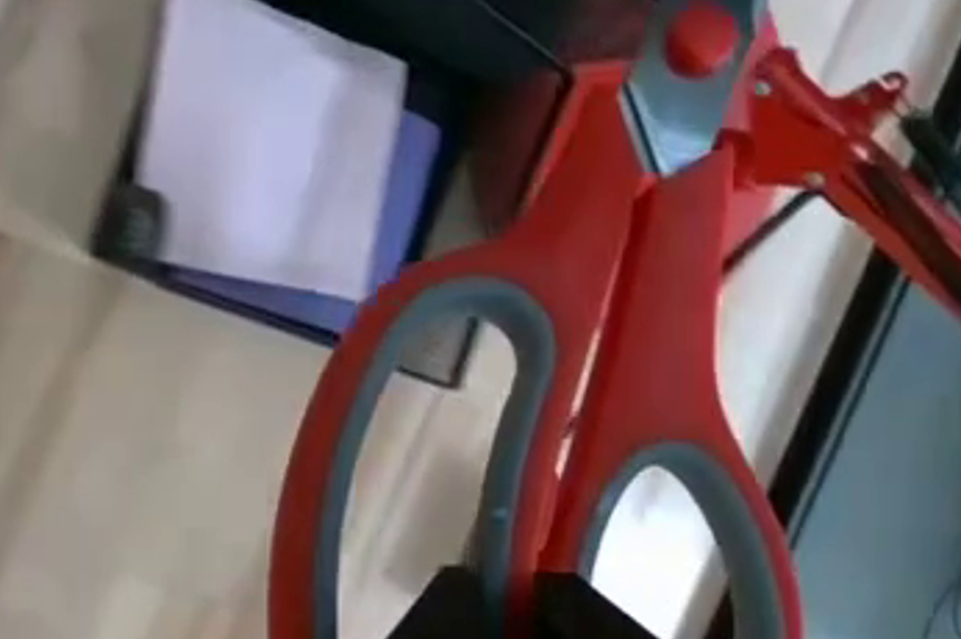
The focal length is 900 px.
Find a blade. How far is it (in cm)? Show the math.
Pixel: (662, 101)
Endpoints: (647, 36), (741, 71)
Apparent size = sqrt((741 - 647)**2 + (71 - 36)**2) = 100 px
Real size ~ 1.4 cm
Depth = focal length * real size / apparent size = 900 * 1.4 / 100 = 12.6 cm
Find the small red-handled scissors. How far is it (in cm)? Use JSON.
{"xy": [595, 279], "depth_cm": 11.9}
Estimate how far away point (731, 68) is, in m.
0.125
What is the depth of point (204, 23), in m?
0.244
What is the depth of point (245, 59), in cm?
24.9
